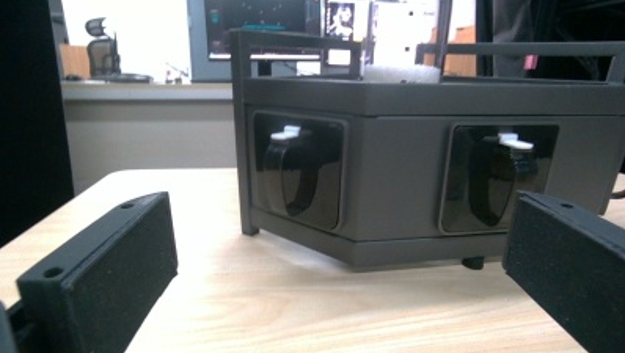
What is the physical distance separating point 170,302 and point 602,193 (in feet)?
0.909

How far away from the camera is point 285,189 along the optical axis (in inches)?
7.60

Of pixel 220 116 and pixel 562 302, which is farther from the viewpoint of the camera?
pixel 220 116

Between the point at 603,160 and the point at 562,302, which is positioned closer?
the point at 562,302

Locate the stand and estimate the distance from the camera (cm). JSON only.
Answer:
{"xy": [410, 160], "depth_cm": 18.9}

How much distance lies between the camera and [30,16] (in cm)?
107.0

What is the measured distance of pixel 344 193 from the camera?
19.3cm

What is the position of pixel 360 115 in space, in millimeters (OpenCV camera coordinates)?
(25, -32, 179)

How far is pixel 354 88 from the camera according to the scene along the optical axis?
178 millimetres

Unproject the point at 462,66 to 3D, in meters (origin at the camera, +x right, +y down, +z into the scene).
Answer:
(0.909, -0.667, 2.092)

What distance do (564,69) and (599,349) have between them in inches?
67.26

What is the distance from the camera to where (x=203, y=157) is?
5.163 ft

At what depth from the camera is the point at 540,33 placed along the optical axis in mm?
1374

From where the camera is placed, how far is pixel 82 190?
4.903 feet

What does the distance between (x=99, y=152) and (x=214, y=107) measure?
0.540 meters

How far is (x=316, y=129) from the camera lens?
19.4 centimetres

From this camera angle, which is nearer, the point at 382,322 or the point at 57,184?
the point at 382,322
